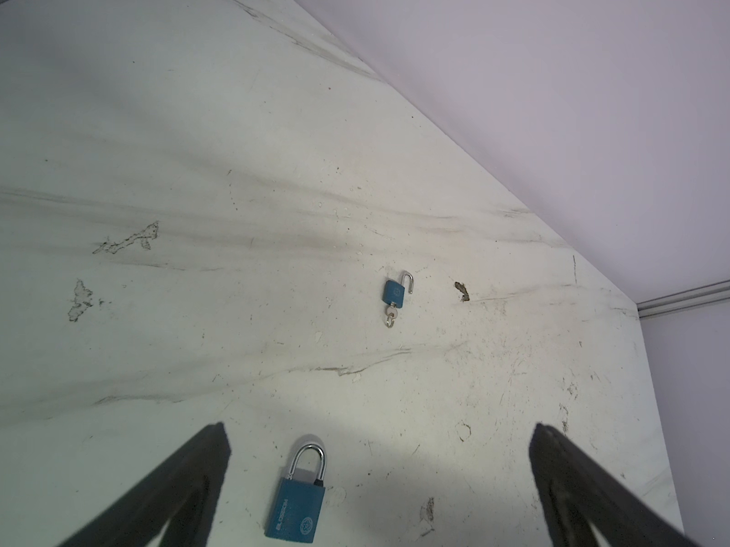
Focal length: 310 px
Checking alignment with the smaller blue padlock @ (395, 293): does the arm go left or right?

For alignment with the smaller blue padlock @ (395, 293), the direction of travel is right.

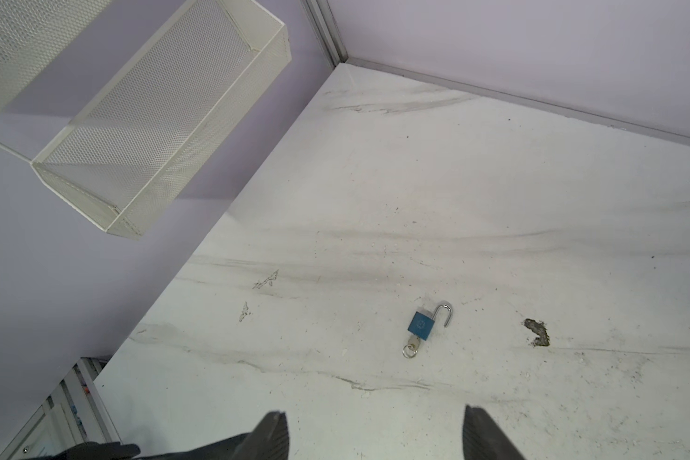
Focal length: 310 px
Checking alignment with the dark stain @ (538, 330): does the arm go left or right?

For alignment with the dark stain @ (538, 330), the direction of travel is right.

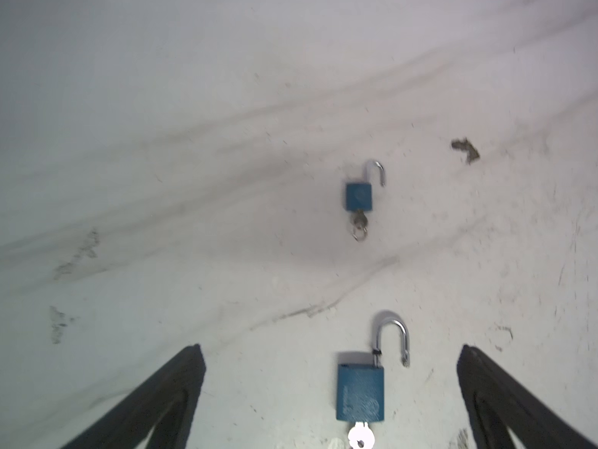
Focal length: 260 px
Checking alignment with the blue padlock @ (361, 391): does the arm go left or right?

For alignment with the blue padlock @ (361, 391), the direction of travel is right.

